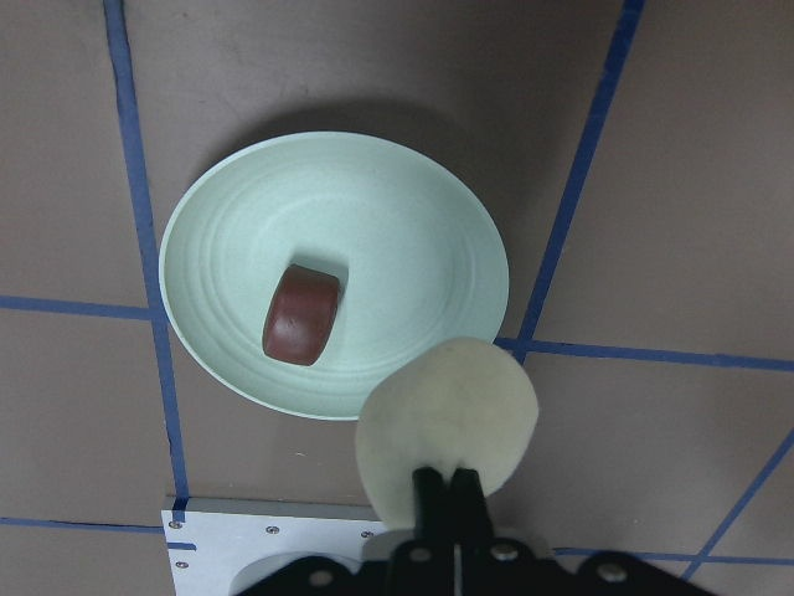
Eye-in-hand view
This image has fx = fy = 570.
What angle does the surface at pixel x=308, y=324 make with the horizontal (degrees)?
26

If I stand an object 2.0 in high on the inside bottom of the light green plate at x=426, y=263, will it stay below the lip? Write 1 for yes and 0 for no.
0

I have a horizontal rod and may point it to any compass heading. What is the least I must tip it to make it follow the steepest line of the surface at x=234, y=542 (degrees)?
1

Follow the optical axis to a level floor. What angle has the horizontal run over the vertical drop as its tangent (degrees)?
36

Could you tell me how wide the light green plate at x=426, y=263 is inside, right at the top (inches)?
7.3

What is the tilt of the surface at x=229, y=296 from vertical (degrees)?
81

